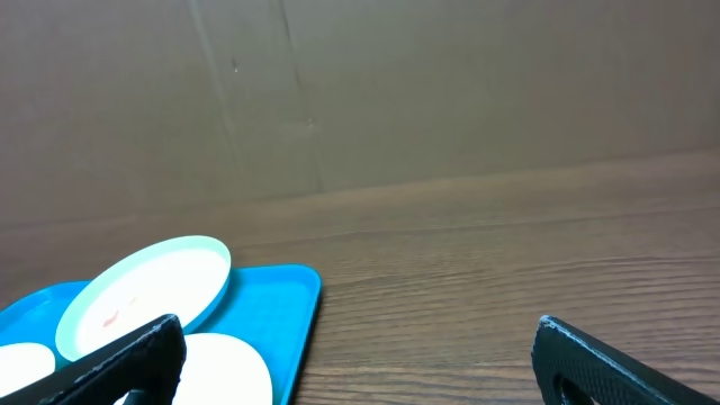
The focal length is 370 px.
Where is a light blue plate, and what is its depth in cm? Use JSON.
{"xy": [141, 295], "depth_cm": 44.0}
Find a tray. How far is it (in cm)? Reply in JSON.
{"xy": [287, 309], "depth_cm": 38.5}
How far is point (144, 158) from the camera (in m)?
0.672
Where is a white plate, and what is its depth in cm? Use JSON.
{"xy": [225, 369], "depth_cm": 31.2}
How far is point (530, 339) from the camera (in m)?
0.302
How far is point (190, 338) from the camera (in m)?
0.340
